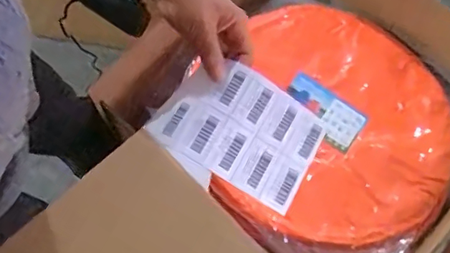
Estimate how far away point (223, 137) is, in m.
0.45
